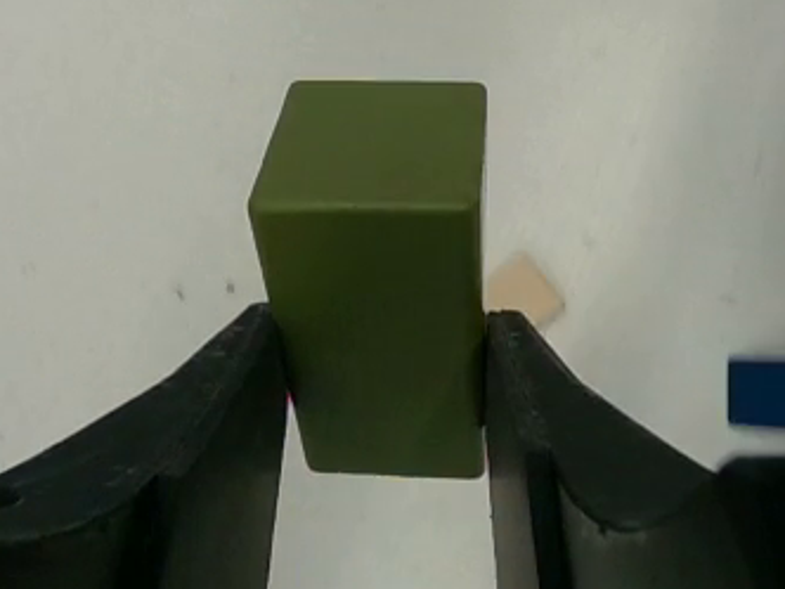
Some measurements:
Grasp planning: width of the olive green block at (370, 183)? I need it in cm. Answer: about 3.0 centimetres
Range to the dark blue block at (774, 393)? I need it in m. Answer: about 0.389 metres
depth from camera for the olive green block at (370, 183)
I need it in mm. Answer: about 121 millimetres
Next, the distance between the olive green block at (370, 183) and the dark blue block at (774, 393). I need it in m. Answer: about 0.319 metres
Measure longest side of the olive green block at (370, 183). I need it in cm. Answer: about 6.3 centimetres
